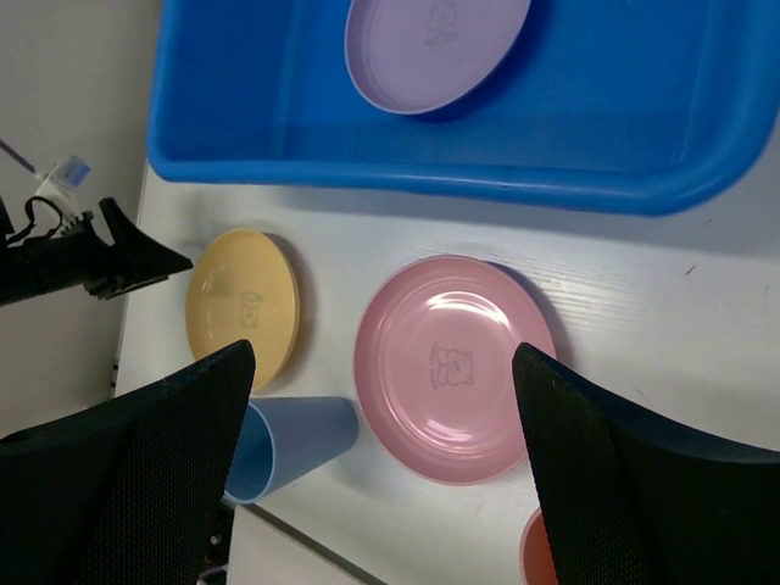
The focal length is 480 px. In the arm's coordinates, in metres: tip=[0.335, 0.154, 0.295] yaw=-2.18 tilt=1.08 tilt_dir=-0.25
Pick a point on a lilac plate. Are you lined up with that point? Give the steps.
Lilac plate: pixel (418, 54)
Where the gripper would land if lowered vertically: (588, 342)
Error right in the picture ≈ -0.144 m
Error up in the picture ≈ 0.279 m
Picture right, in the arm's axes = (cos(yaw), sin(yaw)) = (cos(-2.18), sin(-2.18)) = (-0.572, -0.820)
Picture up, in the arm's axes = (-sin(yaw), cos(yaw)) = (0.820, -0.572)
Move = error right * picture right + error up * picture up = -0.144 * (-0.572, -0.820) + 0.279 * (0.820, -0.572) = (0.311, -0.042) m
New position = tip + move = (0.335, 0.154) + (0.311, -0.042) = (0.646, 0.112) m
Distance to move = sqrt(0.311^2 + (-0.042)^2) = 0.314 m
Lined up (within 0.02 m)? 0.314 >= 0.02, so no
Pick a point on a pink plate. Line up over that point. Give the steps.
Pink plate: pixel (445, 326)
Where the gripper would land if lowered vertically: (588, 342)
Error right in the picture ≈ -0.124 m
Error up in the picture ≈ 0.013 m
Picture right, in the arm's axes = (cos(yaw), sin(yaw)) = (cos(-2.18), sin(-2.18)) = (-0.572, -0.820)
Picture up, in the arm's axes = (-sin(yaw), cos(yaw)) = (0.820, -0.572)
Move = error right * picture right + error up * picture up = -0.124 * (-0.572, -0.820) + 0.013 * (0.820, -0.572) = (0.082, 0.094) m
New position = tip + move = (0.335, 0.154) + (0.082, 0.094) = (0.417, 0.248) m
Distance to move = sqrt(0.082^2 + 0.094^2) = 0.125 m
Lined up already (within 0.02 m)? 0.125 >= 0.02, so no
